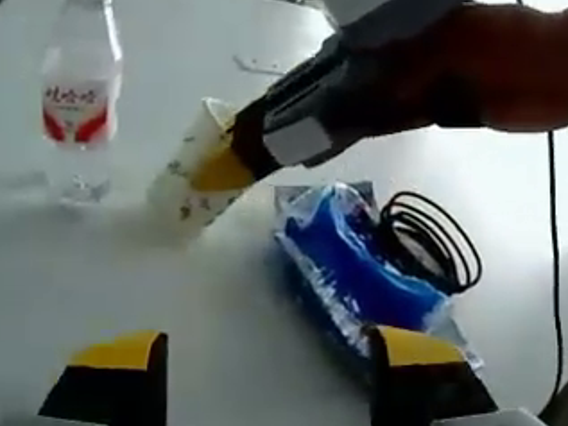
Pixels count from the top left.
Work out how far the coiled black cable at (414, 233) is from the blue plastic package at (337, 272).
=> Roughly 12.8 cm.
